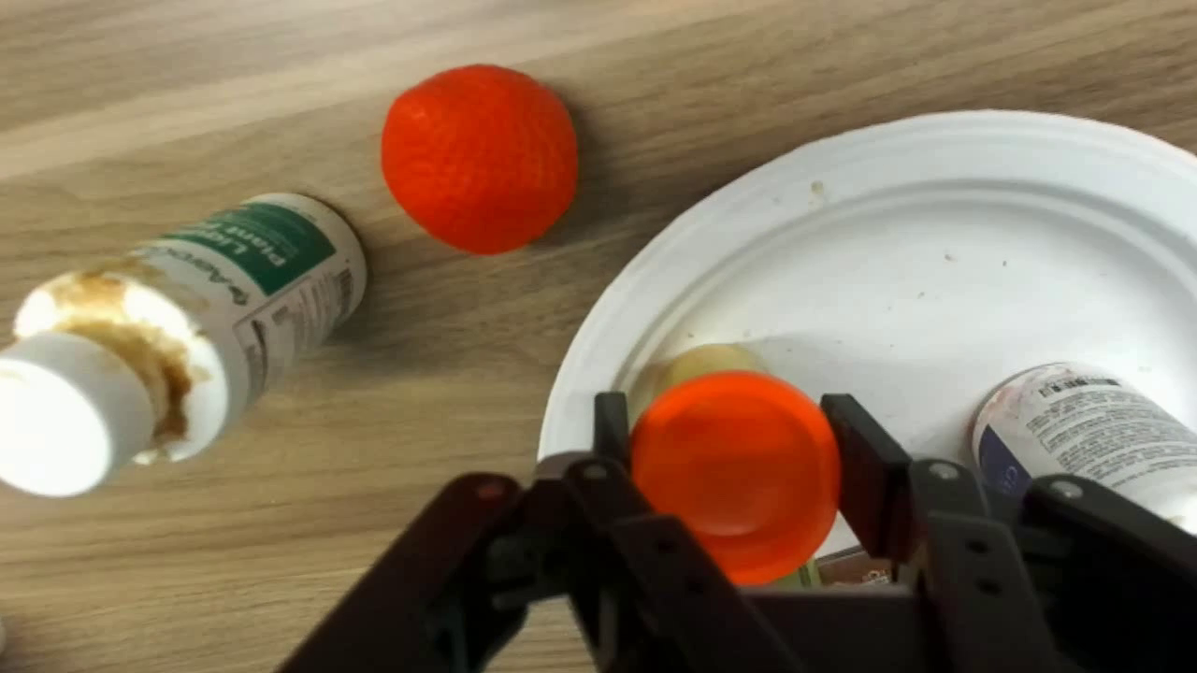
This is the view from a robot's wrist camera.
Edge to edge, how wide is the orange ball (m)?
0.043
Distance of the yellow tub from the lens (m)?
0.158
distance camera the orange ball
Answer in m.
0.143
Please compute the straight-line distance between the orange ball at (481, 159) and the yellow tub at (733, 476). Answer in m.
0.090
